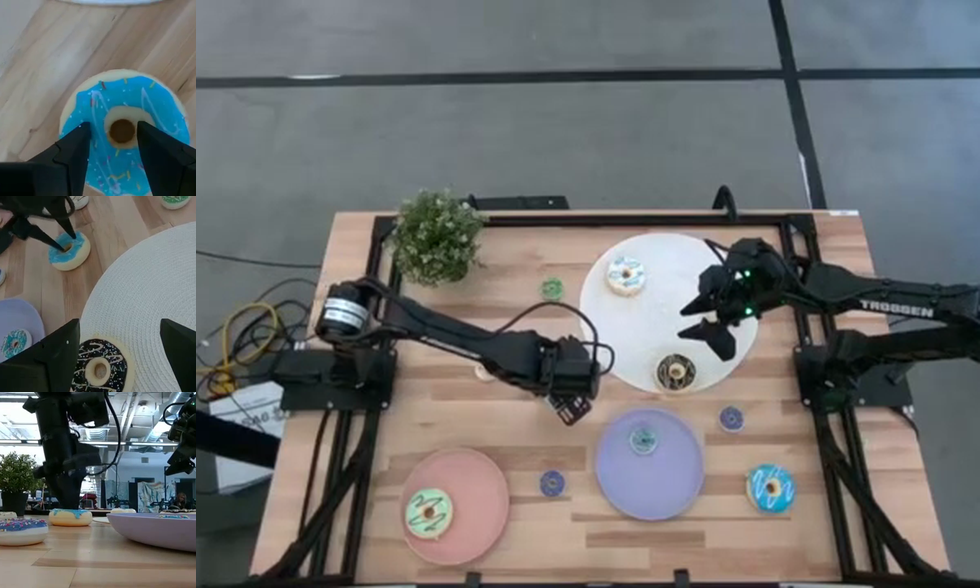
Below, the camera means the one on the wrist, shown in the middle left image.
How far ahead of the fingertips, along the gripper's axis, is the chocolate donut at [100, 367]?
That'd be 0.072 meters.

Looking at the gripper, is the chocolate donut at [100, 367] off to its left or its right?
That's left.

